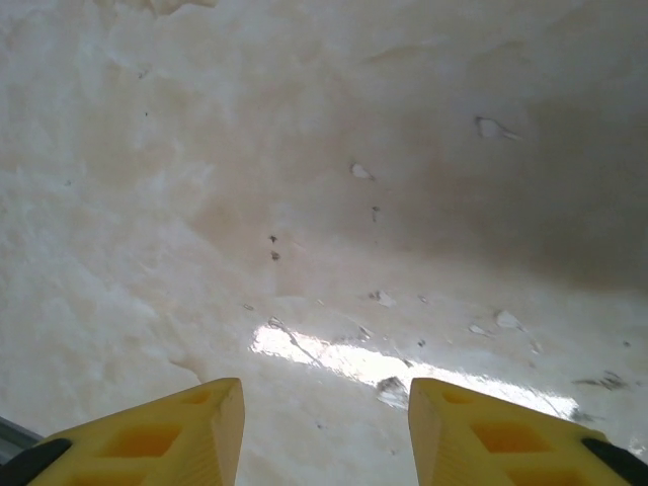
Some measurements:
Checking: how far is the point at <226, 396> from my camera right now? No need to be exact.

About 3 inches

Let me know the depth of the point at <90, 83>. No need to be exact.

About 9 inches

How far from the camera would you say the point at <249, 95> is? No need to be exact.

About 7 inches

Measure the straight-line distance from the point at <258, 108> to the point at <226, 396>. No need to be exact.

About 5 inches

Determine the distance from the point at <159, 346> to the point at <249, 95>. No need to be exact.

About 6 inches

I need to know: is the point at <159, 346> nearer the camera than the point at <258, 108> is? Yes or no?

No

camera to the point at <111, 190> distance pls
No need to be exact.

About 9 inches

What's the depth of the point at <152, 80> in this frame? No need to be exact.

About 8 inches

